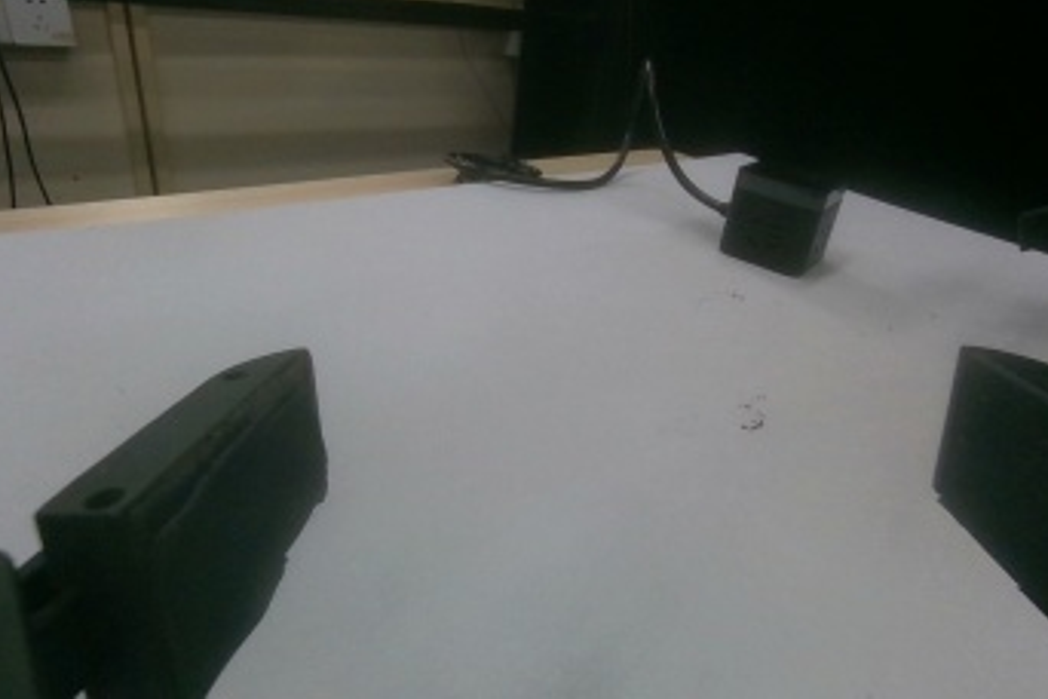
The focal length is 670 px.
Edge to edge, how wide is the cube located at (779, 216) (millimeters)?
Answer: 65mm
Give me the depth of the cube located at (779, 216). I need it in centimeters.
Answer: 41.5cm
